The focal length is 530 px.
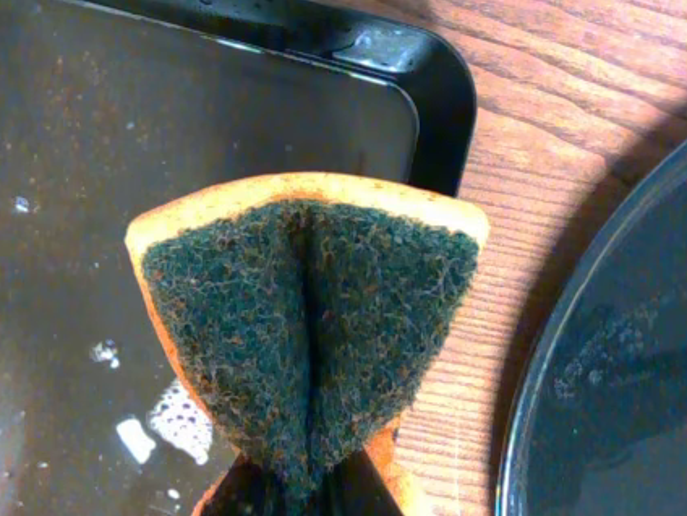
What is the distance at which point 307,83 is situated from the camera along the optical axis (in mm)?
203

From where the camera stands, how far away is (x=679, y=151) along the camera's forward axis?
0.217 m

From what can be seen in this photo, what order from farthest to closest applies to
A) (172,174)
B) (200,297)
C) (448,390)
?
(448,390)
(172,174)
(200,297)

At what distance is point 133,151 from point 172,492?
136 mm

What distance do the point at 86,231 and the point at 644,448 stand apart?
252 mm

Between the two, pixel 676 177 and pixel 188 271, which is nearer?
pixel 188 271

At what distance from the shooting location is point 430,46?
17.2cm

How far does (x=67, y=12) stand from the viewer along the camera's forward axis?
0.609 ft

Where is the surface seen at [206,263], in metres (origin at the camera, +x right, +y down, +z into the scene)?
(-0.020, 0.001, 0.076)

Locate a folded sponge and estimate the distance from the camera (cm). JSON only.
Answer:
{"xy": [310, 336], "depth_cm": 8.3}

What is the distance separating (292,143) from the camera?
204 millimetres

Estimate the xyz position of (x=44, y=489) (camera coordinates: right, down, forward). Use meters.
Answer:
(-0.118, 0.091, 0.196)

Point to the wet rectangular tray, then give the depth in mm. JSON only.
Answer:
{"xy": [21, 215], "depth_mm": 187}

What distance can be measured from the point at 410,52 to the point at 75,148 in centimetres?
12.6

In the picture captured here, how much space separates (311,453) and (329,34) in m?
0.149

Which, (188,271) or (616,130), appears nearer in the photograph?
(188,271)

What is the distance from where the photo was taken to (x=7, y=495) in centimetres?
19.4

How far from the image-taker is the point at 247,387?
75 mm

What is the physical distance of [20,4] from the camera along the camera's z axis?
0.598ft
